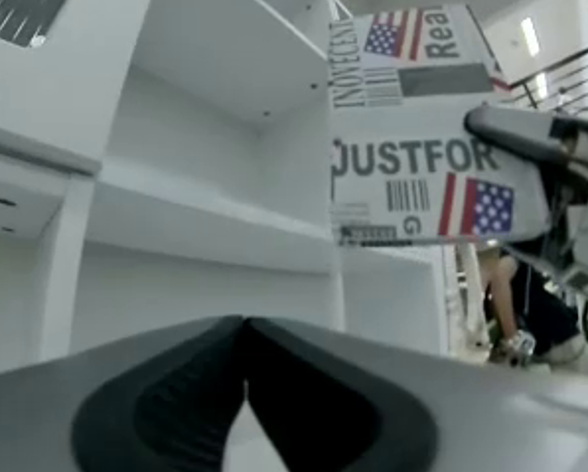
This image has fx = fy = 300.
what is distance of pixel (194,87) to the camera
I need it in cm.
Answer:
About 48.6 centimetres.
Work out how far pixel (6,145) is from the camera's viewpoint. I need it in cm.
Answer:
About 10.9 centimetres.
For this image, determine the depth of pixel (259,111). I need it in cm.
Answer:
About 58.4 centimetres.
